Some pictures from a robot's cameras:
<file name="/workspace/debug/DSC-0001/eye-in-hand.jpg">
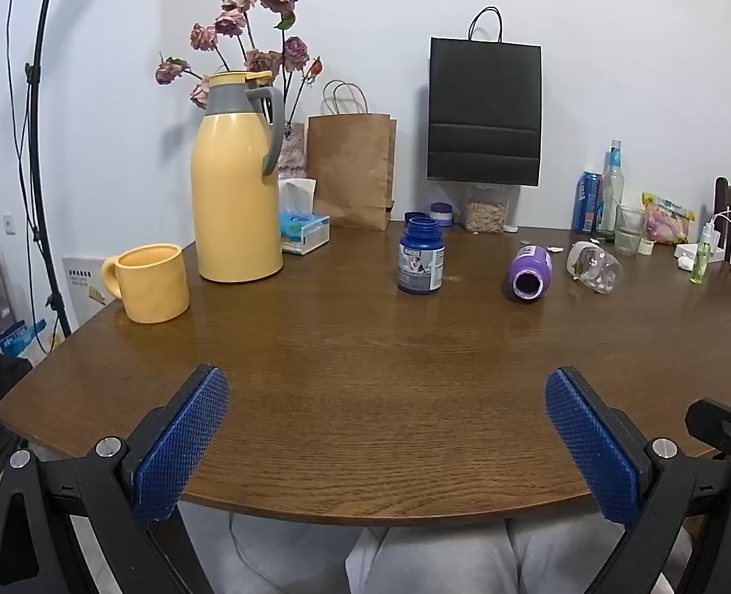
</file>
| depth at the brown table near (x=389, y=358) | 378 millimeters |
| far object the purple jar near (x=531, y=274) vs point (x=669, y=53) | Point (x=669, y=53) |
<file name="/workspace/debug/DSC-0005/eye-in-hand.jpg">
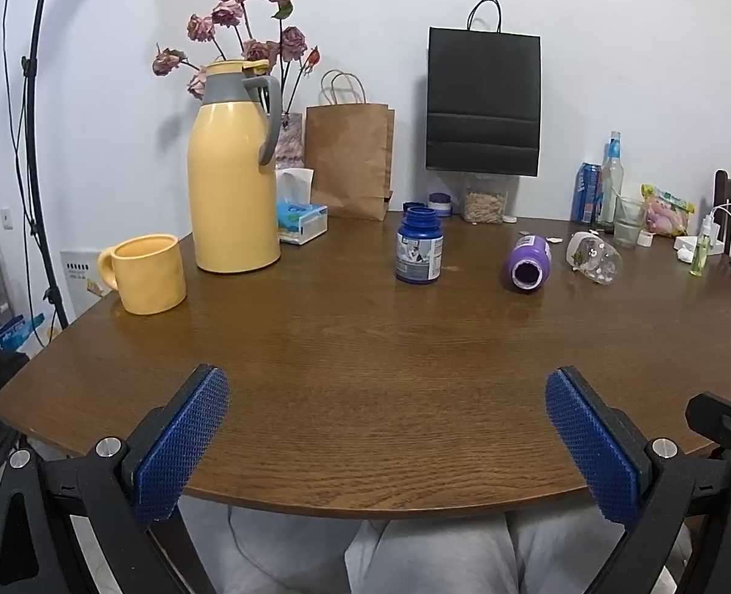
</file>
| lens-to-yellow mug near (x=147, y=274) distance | 392 millimeters |
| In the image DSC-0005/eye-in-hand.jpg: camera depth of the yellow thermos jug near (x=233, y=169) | 467 millimeters |
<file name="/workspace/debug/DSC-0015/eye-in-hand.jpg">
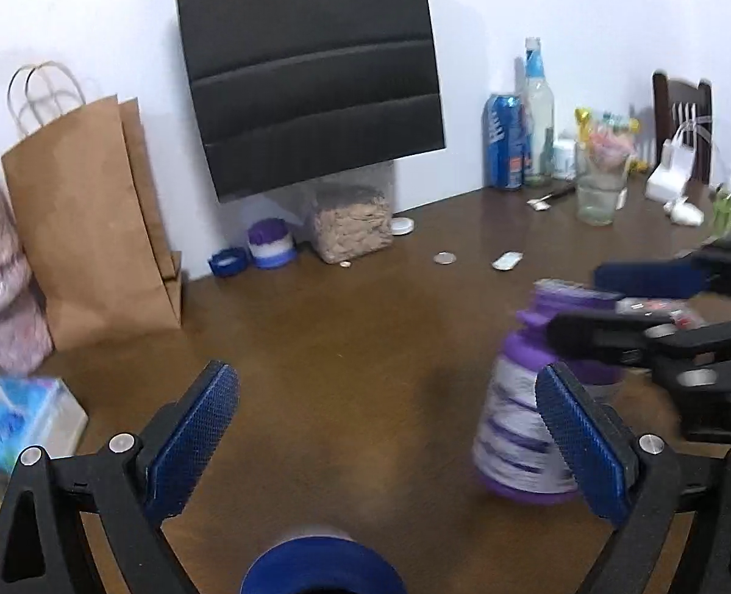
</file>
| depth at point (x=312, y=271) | 452 millimeters |
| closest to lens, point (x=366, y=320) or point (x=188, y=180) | Point (x=366, y=320) |
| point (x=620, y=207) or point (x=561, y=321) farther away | Point (x=620, y=207) |
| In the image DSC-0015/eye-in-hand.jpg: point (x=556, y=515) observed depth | 176 millimeters |
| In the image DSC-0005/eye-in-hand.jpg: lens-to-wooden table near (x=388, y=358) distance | 361 millimeters |
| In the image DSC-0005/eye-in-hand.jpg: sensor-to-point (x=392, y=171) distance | 887 millimeters |
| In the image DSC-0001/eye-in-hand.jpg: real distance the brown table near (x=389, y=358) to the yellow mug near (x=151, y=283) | 291 millimeters |
